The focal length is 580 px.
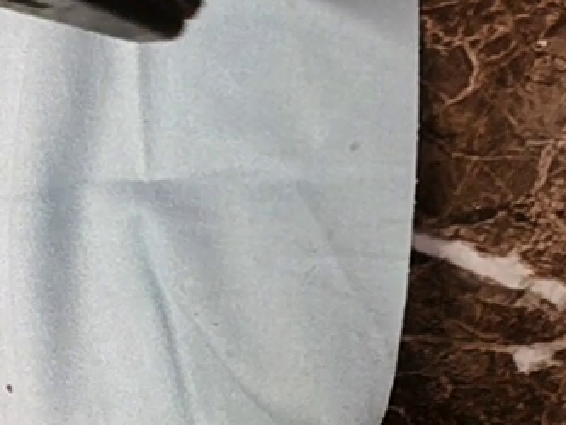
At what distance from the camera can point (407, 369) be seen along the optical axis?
0.112 metres

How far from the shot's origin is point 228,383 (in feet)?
0.394

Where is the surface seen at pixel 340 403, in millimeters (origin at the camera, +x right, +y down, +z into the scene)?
(11, 39, 116)

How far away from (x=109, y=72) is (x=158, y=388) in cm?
6.9

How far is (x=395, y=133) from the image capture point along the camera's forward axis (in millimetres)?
106

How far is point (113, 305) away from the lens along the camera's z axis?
0.123m

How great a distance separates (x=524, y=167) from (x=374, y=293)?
3.7cm

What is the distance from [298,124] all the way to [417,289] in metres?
0.039

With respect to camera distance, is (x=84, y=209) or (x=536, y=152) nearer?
(x=536, y=152)

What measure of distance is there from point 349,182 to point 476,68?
0.032m

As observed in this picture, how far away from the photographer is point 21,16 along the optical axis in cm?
11.7

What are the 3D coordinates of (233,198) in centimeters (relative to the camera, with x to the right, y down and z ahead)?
(-1.0, -0.3, 11.4)

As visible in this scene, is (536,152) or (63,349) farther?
(63,349)

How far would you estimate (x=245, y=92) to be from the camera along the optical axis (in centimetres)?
11.0

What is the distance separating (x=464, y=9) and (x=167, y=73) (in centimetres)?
5.9

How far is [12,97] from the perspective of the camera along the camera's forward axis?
121 millimetres

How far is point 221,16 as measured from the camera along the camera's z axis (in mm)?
109

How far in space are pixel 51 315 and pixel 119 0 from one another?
93 mm

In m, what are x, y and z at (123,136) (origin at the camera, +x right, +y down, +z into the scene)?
(-0.033, -0.015, 0.116)

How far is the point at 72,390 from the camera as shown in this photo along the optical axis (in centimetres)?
12.9
